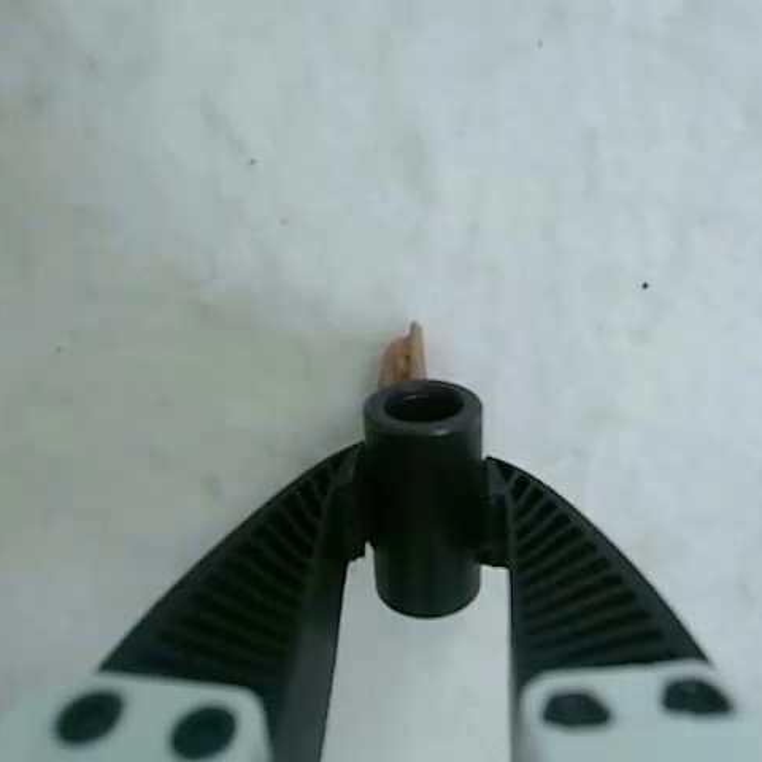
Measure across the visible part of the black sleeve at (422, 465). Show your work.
Actual size ≈ 4.0 cm
Edges: (422, 380), (422, 616)
Size in the image = 616 − 380 = 236 px
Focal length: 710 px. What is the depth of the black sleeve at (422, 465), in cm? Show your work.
Depth = focal length × actual size / size in the image = 710 × 4.0 / 236 = 12.0 cm
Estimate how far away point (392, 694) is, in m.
0.144
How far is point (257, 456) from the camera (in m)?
0.133
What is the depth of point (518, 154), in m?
0.128
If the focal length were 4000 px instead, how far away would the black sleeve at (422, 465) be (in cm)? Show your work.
Depth = focal length × actual size / size in the image = 4000 × 4.0 / 236 = 67.8 cm
